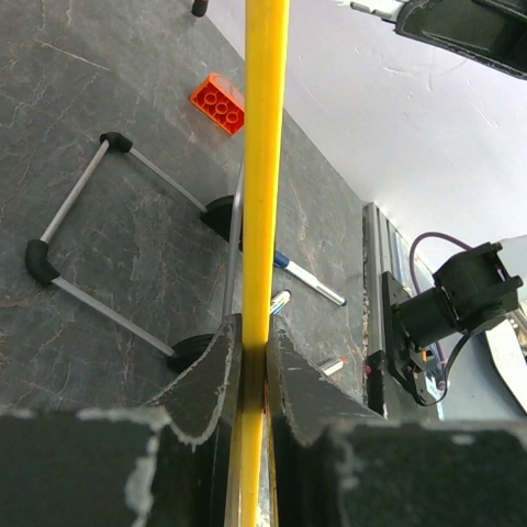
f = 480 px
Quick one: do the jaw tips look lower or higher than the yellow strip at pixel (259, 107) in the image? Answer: lower
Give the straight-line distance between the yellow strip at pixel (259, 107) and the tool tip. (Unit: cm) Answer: 8.3 cm
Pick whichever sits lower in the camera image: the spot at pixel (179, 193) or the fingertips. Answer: the fingertips
